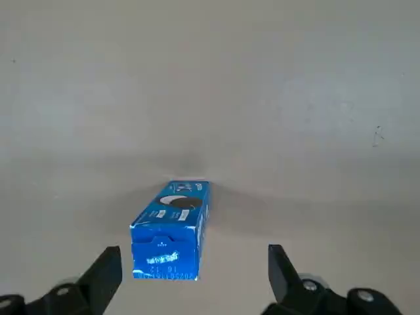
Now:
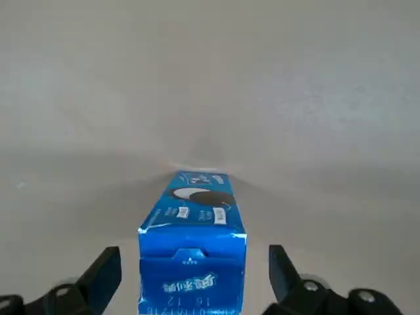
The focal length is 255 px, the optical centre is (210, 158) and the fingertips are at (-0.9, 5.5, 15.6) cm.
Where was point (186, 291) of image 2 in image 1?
[161, 262]
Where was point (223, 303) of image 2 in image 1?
[184, 270]
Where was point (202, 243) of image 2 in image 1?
[169, 232]
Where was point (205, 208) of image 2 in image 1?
[177, 210]
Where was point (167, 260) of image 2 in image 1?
[147, 244]
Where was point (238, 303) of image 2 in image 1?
[194, 270]
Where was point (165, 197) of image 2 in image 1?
[153, 203]
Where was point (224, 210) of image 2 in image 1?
[189, 211]
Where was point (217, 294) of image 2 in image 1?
[180, 264]
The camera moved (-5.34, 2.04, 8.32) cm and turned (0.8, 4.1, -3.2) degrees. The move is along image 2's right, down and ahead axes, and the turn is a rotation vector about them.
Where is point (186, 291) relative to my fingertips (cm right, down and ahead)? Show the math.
Match in image 1: (161, 262)
Lens distortion: small
With the camera's turn undone = (161, 262) rotated by (-0.8, -4.1, 3.2) degrees = (135, 265)
Disparity in x = 135 − 186 = -51 px
Pixels from centre = 135 − 210 = -75 px
Depth = (focal length × move right − pixels from centre × move ahead) ÷ disparity = (255 × (-5.34) − (-75) × 8.32) ÷ (-51) = (-1361.7 − (-624)) ÷ (-51) = -737.7 ÷ (-51) = 14.5 cm
Right of the camera = (x − centre x) × depth ÷ focal length = (186 − 210) × 14.5 ÷ 255 = -1.4 cm
Down from the camera = (y − centre y) × depth ÷ focal length = (291 − 158) × 14.5 ÷ 255 = 7.6 cm
Offset = (right, down, depth) − fingertips = (-1.4, 7.6, 14.5) − (-0.9, 5.5, 15.6) = (-0.5, 2.1, -1.1) cm
Between the fingers? no
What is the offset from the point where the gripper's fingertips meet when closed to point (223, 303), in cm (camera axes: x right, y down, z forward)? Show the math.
Match in image 1: (184, 270)
Lens distortion: small
With the camera's turn undone = (184, 270) rotated by (-0.8, -4.1, 3.2) degrees = (159, 273)
Disparity in x = 159 − 223 = -64 px
Pixels from centre = 159 − 210 = -51 px
Depth = (focal length × move right − pixels from centre × move ahead) ÷ disparity = (255 × (-5.34) − (-51) × 8.32) ÷ (-64) = (-1361.7 − (-424.32)) ÷ (-64) = -937.38 ÷ (-64) = 14.6 cm
Right of the camera = (x − centre x) × depth ÷ focal length = (223 − 210) × 14.6 ÷ 255 = 0.7 cm
Down from the camera = (y − centre y) × depth ÷ focal length = (303 − 158) × 14.6 ÷ 255 = 8.3 cm
Offset = (right, down, depth) − fingertips = (0.7, 8.3, 14.6) − (-0.9, 5.5, 15.6) = (1.6, 2.8, -1.0) cm
Between the fingers? no
